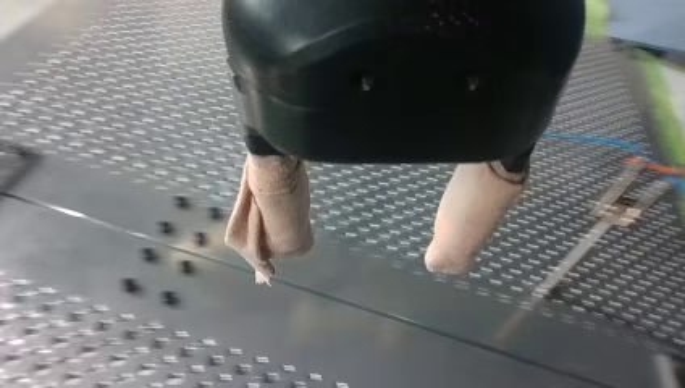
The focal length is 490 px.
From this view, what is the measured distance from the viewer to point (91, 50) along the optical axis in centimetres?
53.8

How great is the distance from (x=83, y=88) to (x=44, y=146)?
0.294 feet

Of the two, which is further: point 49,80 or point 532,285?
point 49,80

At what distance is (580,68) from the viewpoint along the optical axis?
787mm

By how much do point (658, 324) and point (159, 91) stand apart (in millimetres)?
547

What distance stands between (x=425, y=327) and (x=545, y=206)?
0.23 meters

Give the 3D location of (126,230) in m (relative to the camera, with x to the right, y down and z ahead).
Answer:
(-0.180, 0.017, 0.400)

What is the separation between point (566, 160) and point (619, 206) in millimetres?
251

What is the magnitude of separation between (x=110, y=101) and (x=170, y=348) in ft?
0.91

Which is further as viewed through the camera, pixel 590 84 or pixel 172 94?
pixel 590 84

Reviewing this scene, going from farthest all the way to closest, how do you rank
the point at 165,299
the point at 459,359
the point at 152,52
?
the point at 152,52 > the point at 459,359 > the point at 165,299

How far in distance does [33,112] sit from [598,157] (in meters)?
0.64

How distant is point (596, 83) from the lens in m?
0.77

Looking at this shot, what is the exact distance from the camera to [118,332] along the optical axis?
34.5cm

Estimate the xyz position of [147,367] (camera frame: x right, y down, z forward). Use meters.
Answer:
(-0.135, 0.107, 0.333)

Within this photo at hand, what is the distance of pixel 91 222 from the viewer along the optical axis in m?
0.40

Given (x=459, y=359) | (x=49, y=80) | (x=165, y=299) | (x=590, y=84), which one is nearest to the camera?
(x=165, y=299)

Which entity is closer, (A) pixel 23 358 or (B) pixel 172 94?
(A) pixel 23 358

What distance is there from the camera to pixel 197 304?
1.220 ft

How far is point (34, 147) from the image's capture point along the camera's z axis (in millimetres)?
433

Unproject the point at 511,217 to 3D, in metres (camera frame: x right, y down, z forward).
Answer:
(0.172, 0.009, 0.517)

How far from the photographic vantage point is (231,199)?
0.45 meters

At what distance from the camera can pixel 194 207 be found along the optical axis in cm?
43.1
